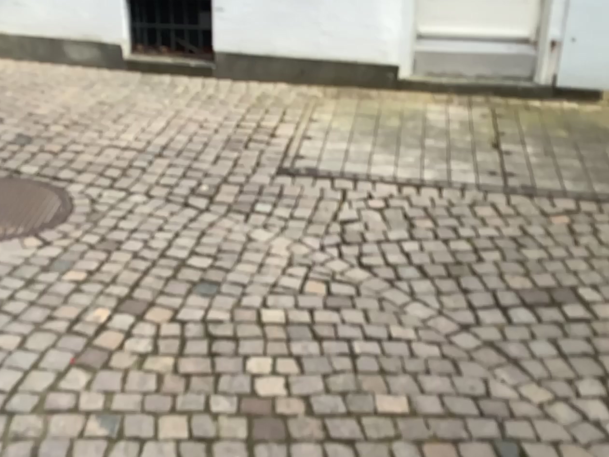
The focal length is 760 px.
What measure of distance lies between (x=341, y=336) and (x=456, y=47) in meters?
2.73

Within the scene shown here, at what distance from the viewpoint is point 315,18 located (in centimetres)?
474

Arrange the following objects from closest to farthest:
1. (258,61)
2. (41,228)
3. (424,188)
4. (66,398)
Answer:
1. (66,398)
2. (41,228)
3. (424,188)
4. (258,61)

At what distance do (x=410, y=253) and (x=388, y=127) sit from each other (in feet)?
4.36

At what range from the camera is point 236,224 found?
130 inches

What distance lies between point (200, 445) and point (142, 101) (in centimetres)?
291

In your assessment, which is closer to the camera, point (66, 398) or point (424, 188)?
point (66, 398)

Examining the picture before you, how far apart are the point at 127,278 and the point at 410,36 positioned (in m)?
2.67

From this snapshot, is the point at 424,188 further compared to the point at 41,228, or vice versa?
the point at 424,188

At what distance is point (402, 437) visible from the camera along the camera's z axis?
2162 millimetres

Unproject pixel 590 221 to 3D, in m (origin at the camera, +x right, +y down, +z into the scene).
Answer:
(1.23, -0.04, 3.42)

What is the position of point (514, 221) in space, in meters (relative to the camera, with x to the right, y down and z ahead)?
(0.91, -0.03, 3.41)

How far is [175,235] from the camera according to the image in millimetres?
3183

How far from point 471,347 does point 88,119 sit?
2664mm

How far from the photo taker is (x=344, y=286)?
289 centimetres

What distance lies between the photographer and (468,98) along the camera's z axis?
465cm

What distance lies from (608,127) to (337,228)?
1.91m

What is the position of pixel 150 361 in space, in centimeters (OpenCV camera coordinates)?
(-48, 41, 236)

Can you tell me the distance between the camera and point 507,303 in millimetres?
2836

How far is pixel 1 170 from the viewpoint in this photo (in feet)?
12.1

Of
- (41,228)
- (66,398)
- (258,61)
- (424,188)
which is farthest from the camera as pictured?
(258,61)

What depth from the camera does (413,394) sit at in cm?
234
